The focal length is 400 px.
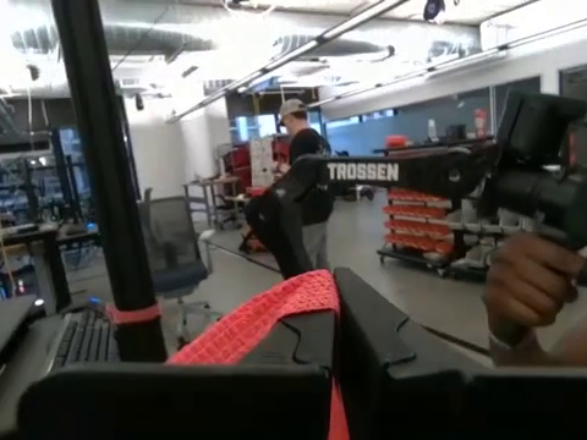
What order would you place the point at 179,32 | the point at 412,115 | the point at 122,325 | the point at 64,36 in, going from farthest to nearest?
the point at 412,115, the point at 179,32, the point at 122,325, the point at 64,36

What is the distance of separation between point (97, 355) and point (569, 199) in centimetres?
88.3

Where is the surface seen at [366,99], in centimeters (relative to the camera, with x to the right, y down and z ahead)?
(95.1, -157.7, 519.6)

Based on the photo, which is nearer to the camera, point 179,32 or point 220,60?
point 179,32

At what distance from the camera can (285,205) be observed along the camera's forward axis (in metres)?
0.522

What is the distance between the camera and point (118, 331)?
41.5cm

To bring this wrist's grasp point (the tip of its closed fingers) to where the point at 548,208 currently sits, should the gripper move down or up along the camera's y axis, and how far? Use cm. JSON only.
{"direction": "up", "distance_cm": 3.0}

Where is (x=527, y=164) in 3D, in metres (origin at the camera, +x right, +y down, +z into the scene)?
(0.220, -0.052, 0.370)

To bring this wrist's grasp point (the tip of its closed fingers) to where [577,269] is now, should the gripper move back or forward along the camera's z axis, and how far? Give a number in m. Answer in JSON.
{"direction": "forward", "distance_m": 0.216}

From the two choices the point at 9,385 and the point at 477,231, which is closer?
the point at 9,385

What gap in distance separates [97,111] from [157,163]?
481.7cm

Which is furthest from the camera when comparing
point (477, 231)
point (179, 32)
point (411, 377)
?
point (179, 32)

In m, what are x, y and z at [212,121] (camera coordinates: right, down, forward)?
(-1.052, -1.271, 5.128)

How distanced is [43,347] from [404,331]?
110.6 centimetres

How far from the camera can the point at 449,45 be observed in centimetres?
452.9

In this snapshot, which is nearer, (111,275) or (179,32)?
(111,275)

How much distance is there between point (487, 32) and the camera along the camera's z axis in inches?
178.86

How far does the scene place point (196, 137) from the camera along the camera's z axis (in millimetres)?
5114

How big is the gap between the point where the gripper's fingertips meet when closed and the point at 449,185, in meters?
0.343

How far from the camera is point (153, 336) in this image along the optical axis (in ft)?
1.391

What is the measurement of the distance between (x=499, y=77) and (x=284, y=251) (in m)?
4.880

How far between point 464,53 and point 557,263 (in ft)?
16.471

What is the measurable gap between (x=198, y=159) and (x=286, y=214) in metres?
4.821

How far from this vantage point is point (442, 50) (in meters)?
4.502

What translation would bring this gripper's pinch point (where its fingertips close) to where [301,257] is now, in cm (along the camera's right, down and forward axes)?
(0.1, 3.3, 46.0)

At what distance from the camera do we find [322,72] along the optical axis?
199.46 inches

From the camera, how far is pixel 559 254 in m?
0.335
